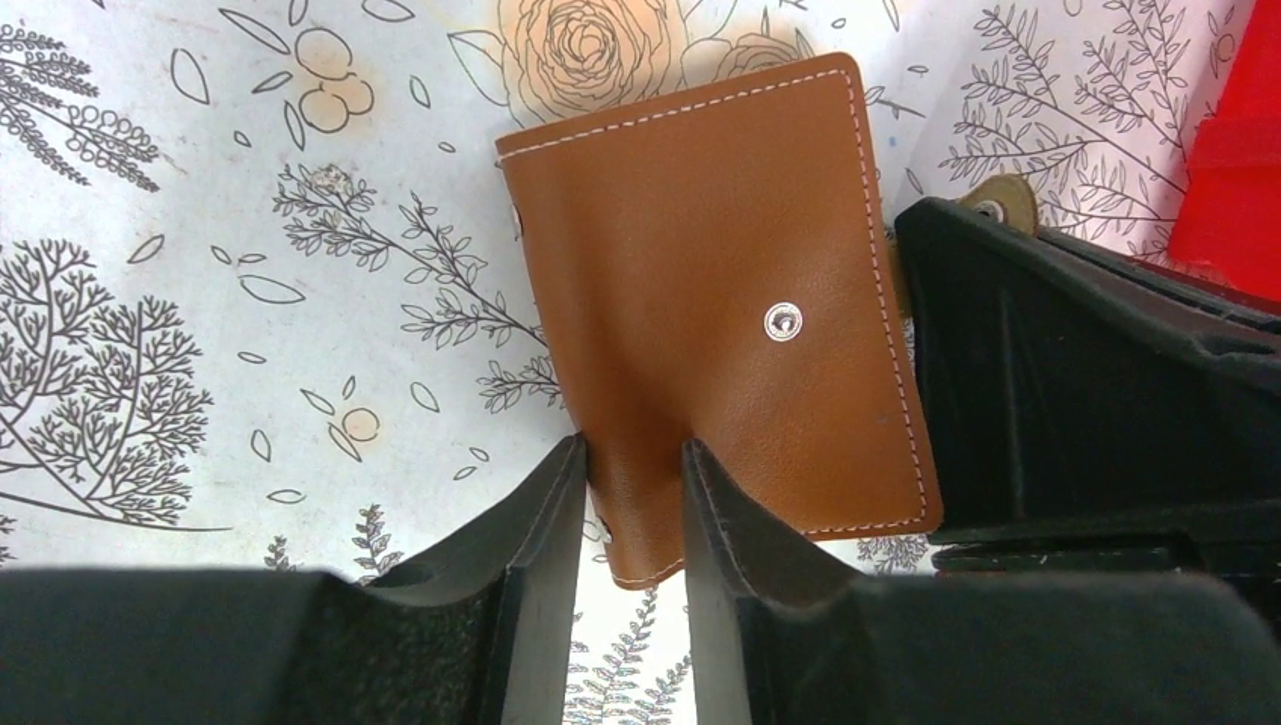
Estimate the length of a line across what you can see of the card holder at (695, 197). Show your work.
Actual span ≈ 7.4 cm
Edge pixels: (557, 371), (891, 289)
Apparent span = √((891 - 557)² + (371 - 289)²) = 344 px
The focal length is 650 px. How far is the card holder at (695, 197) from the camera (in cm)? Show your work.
Depth = focal length · actual span / apparent span = 650 · 7.4 / 344 = 14.0 cm
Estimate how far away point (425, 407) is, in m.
0.14
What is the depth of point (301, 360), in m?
0.13
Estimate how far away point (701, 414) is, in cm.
14.3
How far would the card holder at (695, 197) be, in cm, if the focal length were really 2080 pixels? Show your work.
Depth = focal length · actual span / apparent span = 2080 · 7.4 / 344 = 44.7 cm
